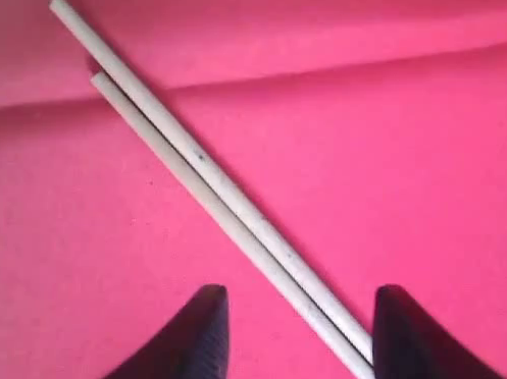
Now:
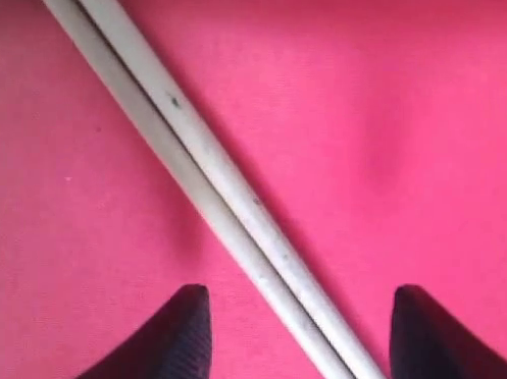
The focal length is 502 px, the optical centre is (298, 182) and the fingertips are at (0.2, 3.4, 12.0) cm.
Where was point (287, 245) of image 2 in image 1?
[288, 247]
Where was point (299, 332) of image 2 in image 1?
[306, 313]
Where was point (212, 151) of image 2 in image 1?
[229, 187]
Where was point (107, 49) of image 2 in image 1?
[154, 130]
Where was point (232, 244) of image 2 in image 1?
[249, 251]
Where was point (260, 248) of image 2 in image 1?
[269, 251]
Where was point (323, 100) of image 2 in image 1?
[299, 143]
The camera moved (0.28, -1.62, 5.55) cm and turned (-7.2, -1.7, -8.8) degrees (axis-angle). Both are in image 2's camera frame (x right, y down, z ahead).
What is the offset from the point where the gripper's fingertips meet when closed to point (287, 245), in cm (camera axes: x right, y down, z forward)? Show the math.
Same point in image 1: (288, 247)
Lens distortion: small
With the camera's turn undone = (288, 247) rotated by (7.2, 1.7, 8.8) degrees = (298, 183)
Parallax in y = 183 - 245 = -62 px
Pixels from centre = 183 - 182 = 1 px
Depth = (focal length * move down - pixels from centre * move ahead) / parallax = (502 * (-1.62) - 1 * 5.55) / (-62) = (-813.24 - 5.55) / (-62) = -818.79 / (-62) = 13.2 cm
Right of the camera = (x - centre x) * depth / focal length = (287 - 298) * 13.2 / 502 = -0.3 cm
Down from the camera = (y - centre y) * depth / focal length = (245 - 182) * 13.2 / 502 = 1.7 cm
From the fingertips = (right, down, depth) - fingertips = (-0.3, 1.7, 13.2) - (0.2, 3.4, 12.0) = (-0.5, -1.7, 1.2) cm
Is that point where the fingertips would close? no
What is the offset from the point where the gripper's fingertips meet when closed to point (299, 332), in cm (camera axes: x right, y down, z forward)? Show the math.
Same point in image 1: (306, 313)
Lens distortion: small
With the camera's turn undone = (306, 313) rotated by (7.2, 1.7, 8.8) degrees = (306, 249)
Parallax in y = 249 - 332 = -83 px
Pixels from centre = 249 - 182 = 67 px
Depth = (focal length * move down - pixels from centre * move ahead) / parallax = (502 * (-1.62) - 67 * 5.55) / (-83) = (-813.24 - 371.85) / (-83) = -1185.09 / (-83) = 14.3 cm
Right of the camera = (x - centre x) * depth / focal length = (299 - 298) * 14.3 / 502 = 0.0 cm
Down from the camera = (y - centre y) * depth / focal length = (332 - 182) * 14.3 / 502 = 4.3 cm
From the fingertips = (right, down, depth) - fingertips = (0.0, 4.3, 14.3) - (0.2, 3.4, 12.0) = (-0.2, 0.9, 2.3) cm
Is that point where the fingertips would close? no
